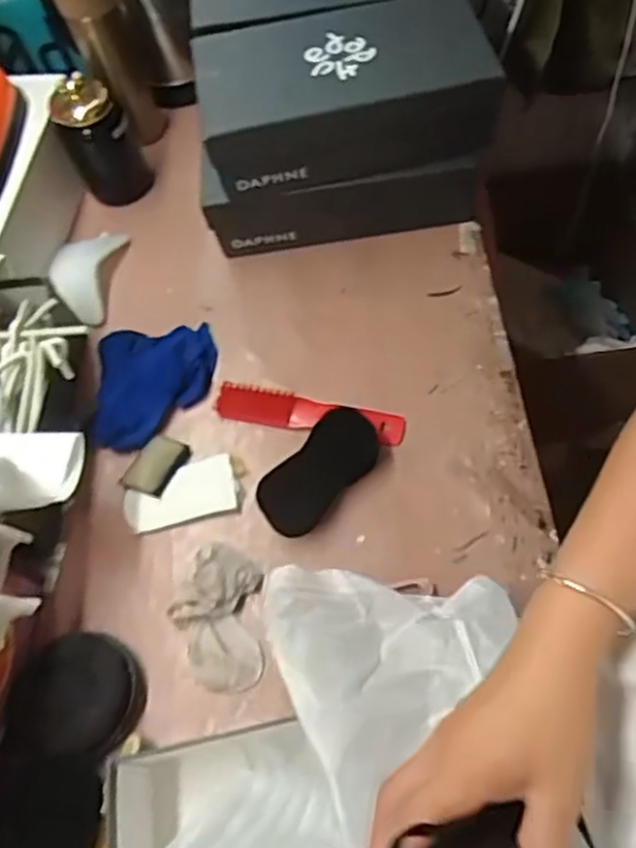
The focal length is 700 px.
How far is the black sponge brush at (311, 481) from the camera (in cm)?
65.7
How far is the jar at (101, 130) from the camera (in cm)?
84.0
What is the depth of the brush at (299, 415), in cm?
70.5
